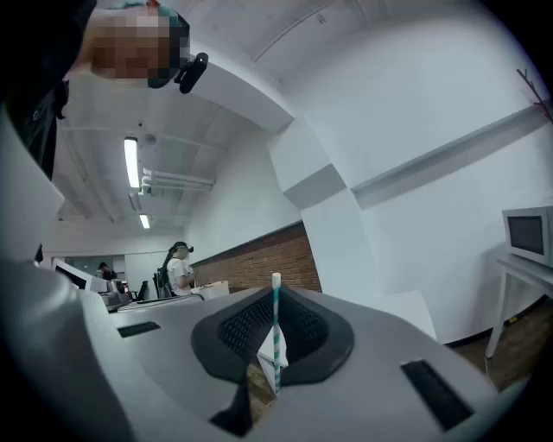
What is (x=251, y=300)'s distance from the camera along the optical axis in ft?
0.265

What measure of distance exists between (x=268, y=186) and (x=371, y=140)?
3.292 ft

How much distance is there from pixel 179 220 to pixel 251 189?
159.85 inches

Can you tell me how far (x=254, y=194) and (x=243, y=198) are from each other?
236 mm

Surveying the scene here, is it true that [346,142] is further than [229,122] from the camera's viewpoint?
No

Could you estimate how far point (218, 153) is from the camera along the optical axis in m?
2.117

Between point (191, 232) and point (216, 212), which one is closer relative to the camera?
point (216, 212)

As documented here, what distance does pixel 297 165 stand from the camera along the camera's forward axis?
855 millimetres

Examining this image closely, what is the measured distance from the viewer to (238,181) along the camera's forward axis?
175.3cm

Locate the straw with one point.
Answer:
[276,332]

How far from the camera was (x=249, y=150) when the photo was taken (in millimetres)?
1618

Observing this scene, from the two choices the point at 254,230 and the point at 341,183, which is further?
the point at 254,230

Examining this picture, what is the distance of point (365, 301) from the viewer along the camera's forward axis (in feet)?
2.160

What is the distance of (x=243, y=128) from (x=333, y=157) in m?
1.682

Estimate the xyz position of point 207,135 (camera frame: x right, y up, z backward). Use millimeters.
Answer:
(-1092, 1344, -1699)

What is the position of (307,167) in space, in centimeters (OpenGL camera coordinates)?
(19.5, 34.9, -80.6)

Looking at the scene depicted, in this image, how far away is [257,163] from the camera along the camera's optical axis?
149.4 centimetres

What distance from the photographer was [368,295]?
2.140 ft
